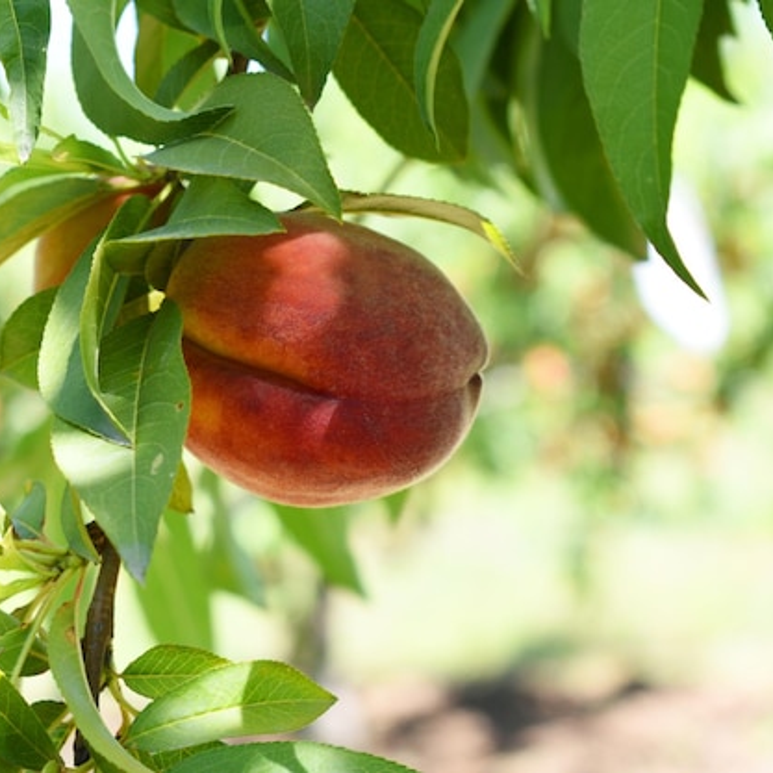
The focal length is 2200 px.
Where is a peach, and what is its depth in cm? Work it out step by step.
Position in the image: (323, 362)
Edge pixels: (167, 291), (468, 425)
Span in pixels = √((468 − 167)² + (425 − 291)²) = 329 px
True span ≈ 7.4 cm
Depth = focal length × true span / span in pixels = 2200 × 7.4 / 329 = 49.5 cm
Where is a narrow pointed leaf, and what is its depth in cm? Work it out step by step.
Position in the image: (149, 432)
Edge pixels: (126, 566), (164, 303)
Span in pixels = √((164 − 126)² + (566 − 303)²) = 266 px
True span ≈ 5.2 cm
Depth = focal length × true span / span in pixels = 2200 × 5.2 / 266 = 43.0 cm
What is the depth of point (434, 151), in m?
0.553
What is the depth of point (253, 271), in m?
0.497
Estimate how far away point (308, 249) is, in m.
0.500
